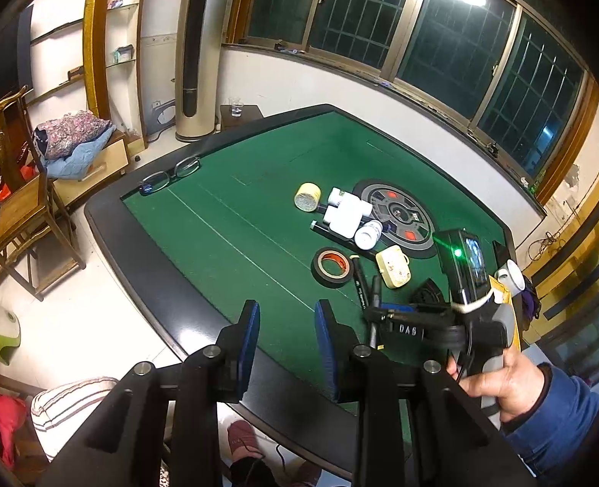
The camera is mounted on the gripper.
1. Which of the surface at <249, 57> and the surface at <109, 329> is the camera farther from?
(A) the surface at <249, 57>
(B) the surface at <109, 329>
(A)
2. Which of the table at <229, 239> and the round grey dial at <397, 218> is the camera farther from?
(A) the table
(B) the round grey dial
(B)
3. Which of the black tape roll at <332, 266> and the surface at <224, 400> is the camera farther from?
(A) the black tape roll at <332, 266>
(B) the surface at <224, 400>
(A)
4. Which of the surface at <289, 332> and the yellow tin at <392, 266> is the camera farther from?
(A) the yellow tin at <392, 266>
(B) the surface at <289, 332>
(A)
5. Which of the yellow-lidded jar at <307, 197> and the surface at <469, 125> is the camera farther from?
(A) the surface at <469, 125>
(B) the yellow-lidded jar at <307, 197>
(A)
6. Which of the surface at <217, 96> and the surface at <232, 335> is the camera farther from?
(A) the surface at <217, 96>
(B) the surface at <232, 335>
(A)
